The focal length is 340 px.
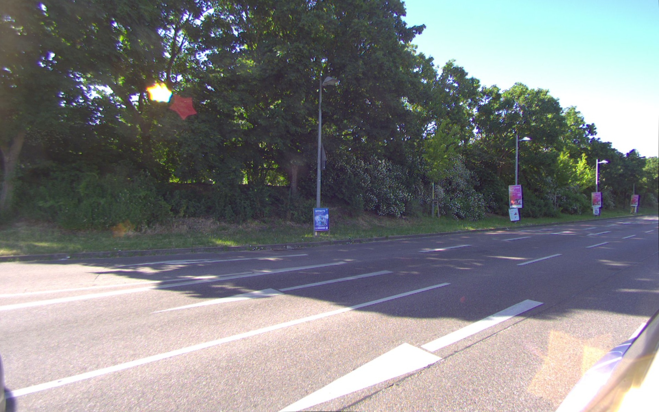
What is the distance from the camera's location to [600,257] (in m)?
9.60

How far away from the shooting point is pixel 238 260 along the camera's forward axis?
8848mm

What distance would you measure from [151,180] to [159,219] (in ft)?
7.27

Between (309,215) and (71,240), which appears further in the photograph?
(309,215)

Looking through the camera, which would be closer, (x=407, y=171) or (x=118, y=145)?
(x=118, y=145)

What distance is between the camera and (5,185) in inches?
427

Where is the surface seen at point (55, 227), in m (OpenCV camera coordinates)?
(-8.80, 0.79, 11.11)

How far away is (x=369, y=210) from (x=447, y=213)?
6.68 meters

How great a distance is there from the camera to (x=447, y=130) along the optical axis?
24.6 m

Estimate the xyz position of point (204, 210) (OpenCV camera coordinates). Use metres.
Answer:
(-5.11, 0.35, 14.39)

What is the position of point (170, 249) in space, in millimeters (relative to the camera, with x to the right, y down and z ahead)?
(-4577, 1350, 10104)

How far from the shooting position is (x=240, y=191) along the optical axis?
1702 centimetres

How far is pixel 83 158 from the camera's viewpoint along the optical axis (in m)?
13.9

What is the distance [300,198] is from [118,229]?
757 centimetres

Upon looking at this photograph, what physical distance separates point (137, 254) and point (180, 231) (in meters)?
2.91

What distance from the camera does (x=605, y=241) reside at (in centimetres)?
1382

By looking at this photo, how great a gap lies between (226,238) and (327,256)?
13.7ft

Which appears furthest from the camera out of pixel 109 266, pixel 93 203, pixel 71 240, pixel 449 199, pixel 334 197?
pixel 449 199

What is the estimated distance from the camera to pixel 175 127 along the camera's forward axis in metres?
11.6

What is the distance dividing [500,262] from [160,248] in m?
9.42

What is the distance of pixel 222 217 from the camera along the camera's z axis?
14491 millimetres

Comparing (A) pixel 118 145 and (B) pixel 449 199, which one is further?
(B) pixel 449 199

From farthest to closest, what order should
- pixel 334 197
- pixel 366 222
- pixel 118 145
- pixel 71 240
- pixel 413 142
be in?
pixel 413 142, pixel 334 197, pixel 366 222, pixel 118 145, pixel 71 240
